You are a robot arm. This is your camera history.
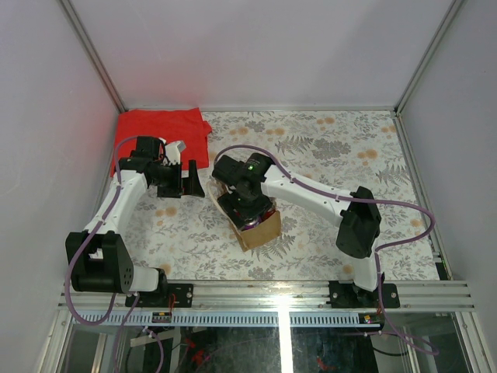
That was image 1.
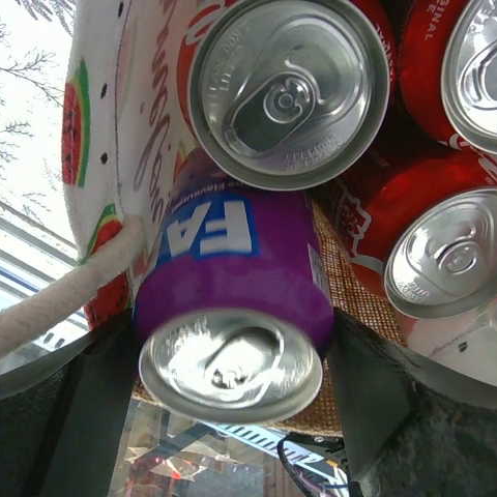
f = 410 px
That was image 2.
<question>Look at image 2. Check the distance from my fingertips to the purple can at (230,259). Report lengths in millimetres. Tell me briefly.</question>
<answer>Estimated at 45 mm.</answer>
